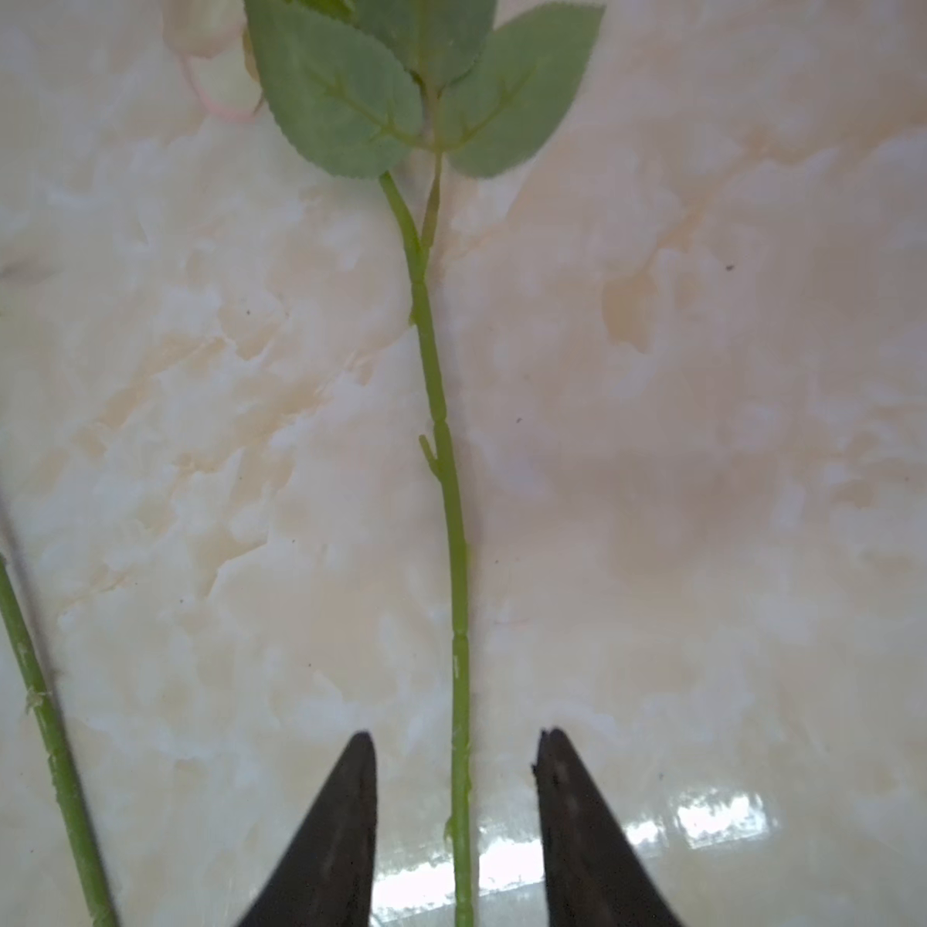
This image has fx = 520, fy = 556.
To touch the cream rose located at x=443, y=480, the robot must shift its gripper 0 inches to the left, 1 inch up and 3 inches forward.
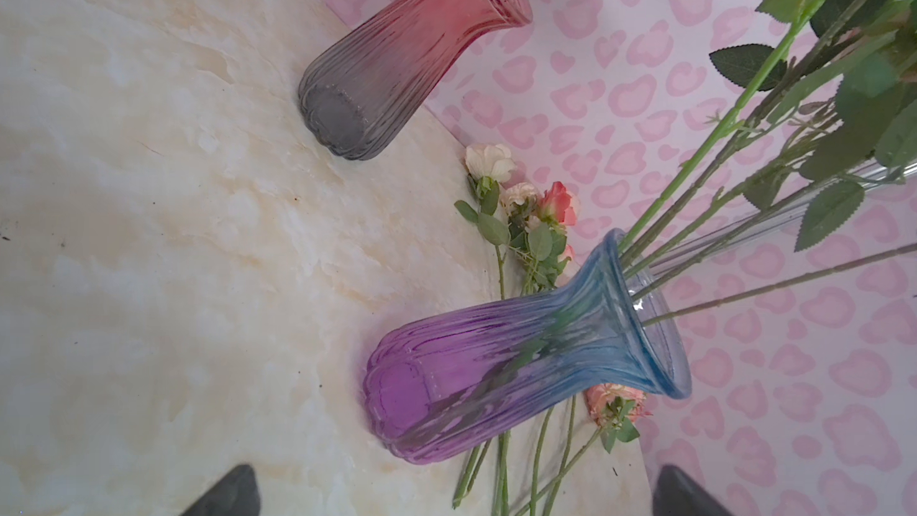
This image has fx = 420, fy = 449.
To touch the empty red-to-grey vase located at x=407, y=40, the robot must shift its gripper 1 inch to the left, 3 inches up and 13 inches forward.
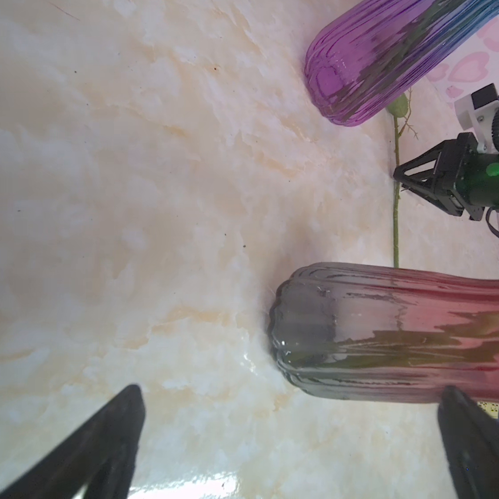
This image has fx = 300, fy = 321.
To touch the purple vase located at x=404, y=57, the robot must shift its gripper 5 inches to the right, 4 inches up and 10 inches forward.
